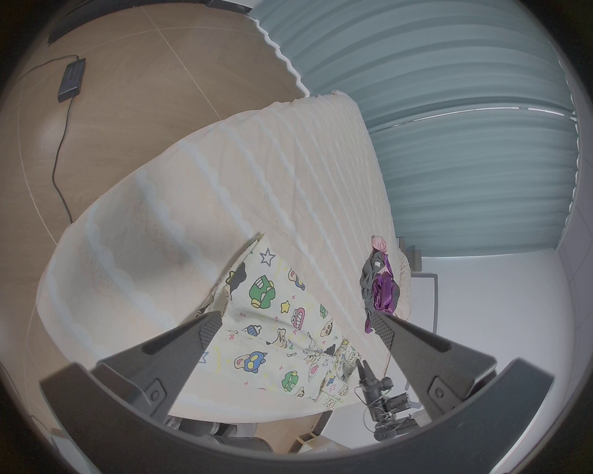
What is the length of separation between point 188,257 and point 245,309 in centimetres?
9.7

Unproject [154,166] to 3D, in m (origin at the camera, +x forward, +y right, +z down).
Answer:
(0.139, -0.165, -0.083)

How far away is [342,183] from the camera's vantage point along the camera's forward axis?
0.49 m

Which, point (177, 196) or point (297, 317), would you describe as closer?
point (177, 196)

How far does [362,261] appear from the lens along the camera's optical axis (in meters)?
0.58

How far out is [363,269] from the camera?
1.917ft

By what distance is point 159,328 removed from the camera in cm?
12.2

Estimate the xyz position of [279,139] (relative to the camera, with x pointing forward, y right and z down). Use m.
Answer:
(0.286, -0.032, -0.195)

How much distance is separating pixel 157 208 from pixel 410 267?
2.40 meters

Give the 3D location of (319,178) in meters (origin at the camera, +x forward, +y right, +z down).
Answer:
(0.382, 0.057, -0.146)

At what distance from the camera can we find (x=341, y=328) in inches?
16.98

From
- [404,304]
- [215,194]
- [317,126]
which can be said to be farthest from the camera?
[404,304]

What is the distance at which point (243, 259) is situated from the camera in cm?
20.3

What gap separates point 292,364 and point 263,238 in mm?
237

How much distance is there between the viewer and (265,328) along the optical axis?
7.82 inches

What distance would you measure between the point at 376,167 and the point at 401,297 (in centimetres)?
118.2

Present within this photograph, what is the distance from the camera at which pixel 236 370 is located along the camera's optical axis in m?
0.17

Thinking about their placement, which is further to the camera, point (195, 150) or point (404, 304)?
point (404, 304)

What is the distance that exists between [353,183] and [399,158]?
42.06 inches

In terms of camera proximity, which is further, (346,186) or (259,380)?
(346,186)

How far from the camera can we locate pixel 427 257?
178.8 cm

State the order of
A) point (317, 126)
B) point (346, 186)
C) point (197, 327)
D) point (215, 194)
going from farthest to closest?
point (346, 186)
point (317, 126)
point (215, 194)
point (197, 327)

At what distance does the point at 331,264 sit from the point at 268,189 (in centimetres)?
24.6
